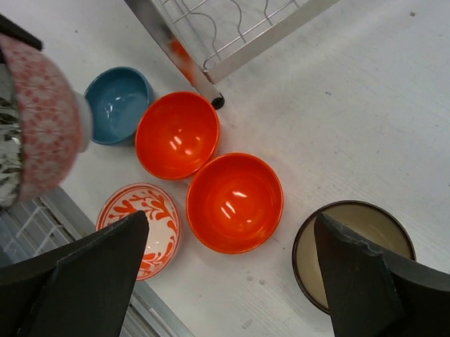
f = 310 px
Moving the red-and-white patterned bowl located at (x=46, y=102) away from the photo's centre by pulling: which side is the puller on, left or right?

Left.

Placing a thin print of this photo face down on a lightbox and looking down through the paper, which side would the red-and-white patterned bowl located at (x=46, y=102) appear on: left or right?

Right.

